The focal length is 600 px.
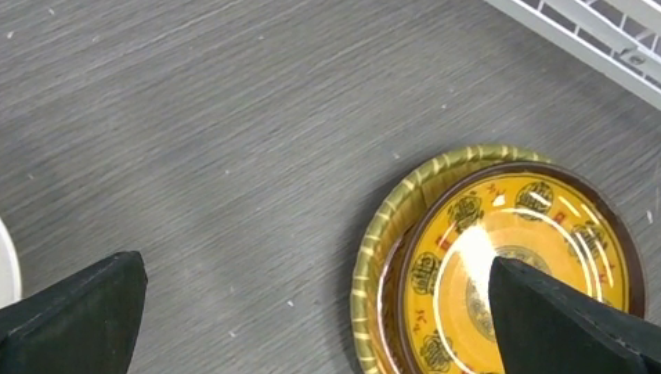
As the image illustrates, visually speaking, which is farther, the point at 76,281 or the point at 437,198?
the point at 437,198

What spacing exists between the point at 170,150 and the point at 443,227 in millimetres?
149

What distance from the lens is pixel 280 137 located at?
33.1 centimetres

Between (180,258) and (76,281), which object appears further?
(180,258)

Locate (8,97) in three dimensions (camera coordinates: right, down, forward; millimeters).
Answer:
(-159, -44, 293)

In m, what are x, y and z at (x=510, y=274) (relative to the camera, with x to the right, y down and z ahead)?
(0.040, 0.019, 0.131)

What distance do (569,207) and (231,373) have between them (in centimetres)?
20.7

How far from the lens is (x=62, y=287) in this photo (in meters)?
0.114

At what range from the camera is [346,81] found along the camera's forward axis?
0.346 m

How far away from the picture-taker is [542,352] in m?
0.113

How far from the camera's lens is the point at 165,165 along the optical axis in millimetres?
311

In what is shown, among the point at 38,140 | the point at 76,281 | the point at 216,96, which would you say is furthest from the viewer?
the point at 216,96

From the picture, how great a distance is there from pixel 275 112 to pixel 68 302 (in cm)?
23.4

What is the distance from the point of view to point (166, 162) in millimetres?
312

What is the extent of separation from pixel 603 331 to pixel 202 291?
9.63 inches

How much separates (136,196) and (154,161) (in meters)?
0.020

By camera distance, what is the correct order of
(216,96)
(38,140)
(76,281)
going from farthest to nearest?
(216,96) > (38,140) > (76,281)

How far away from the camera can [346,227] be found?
1.102ft

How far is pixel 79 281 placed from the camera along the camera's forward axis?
11.8cm

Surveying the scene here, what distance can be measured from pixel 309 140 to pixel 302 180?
0.91 inches

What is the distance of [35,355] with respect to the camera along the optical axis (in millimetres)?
93

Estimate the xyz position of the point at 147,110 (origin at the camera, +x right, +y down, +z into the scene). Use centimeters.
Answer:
(-9.6, -4.0, 31.2)

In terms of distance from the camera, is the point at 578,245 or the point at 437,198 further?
the point at 578,245
